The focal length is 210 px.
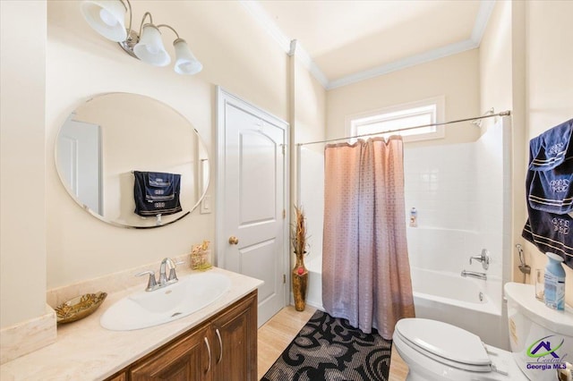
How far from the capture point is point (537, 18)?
1271 mm

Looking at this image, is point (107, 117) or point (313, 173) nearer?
point (107, 117)

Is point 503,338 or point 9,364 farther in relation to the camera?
point 503,338

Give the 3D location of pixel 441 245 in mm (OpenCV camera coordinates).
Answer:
(1784, 632, 2418)

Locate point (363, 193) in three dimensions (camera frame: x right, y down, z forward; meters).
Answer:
(0.73, 0.03, 1.98)

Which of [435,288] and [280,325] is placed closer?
[280,325]

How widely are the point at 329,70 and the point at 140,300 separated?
310 cm

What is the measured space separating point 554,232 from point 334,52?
246 centimetres

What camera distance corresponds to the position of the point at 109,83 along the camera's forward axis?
1047 mm

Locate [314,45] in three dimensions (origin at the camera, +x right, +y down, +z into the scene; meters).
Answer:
(0.32, -1.64, 2.37)

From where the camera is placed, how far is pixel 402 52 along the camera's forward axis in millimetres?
2482

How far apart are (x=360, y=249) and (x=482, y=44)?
98.3 inches

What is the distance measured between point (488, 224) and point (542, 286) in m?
1.02

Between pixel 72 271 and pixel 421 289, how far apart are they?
9.98 ft

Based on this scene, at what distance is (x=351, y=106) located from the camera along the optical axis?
302 centimetres

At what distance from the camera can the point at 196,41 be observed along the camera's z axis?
4.78 feet

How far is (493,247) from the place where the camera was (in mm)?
1828

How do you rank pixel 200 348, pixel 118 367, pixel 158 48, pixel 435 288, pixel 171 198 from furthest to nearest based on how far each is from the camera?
1. pixel 435 288
2. pixel 171 198
3. pixel 158 48
4. pixel 200 348
5. pixel 118 367

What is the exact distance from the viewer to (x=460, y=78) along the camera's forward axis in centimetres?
239

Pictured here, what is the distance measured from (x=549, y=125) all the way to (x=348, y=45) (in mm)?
1907

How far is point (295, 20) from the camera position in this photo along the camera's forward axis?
6.63ft

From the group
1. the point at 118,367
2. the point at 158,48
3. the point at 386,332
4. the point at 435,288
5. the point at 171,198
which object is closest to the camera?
the point at 118,367

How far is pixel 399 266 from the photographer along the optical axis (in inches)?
72.7
